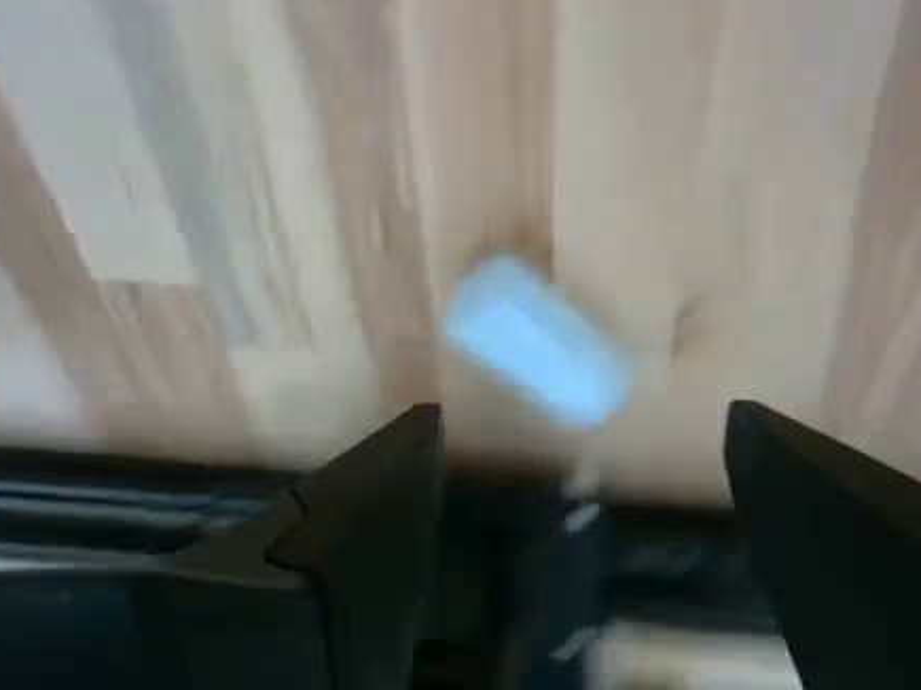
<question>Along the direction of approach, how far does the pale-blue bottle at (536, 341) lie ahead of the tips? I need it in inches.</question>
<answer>4.5 inches.</answer>
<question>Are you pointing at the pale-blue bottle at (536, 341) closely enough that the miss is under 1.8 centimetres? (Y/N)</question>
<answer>N.</answer>
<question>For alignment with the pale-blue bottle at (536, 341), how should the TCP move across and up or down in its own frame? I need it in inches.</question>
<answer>Left: 0.2 inches; down: 1.2 inches.</answer>
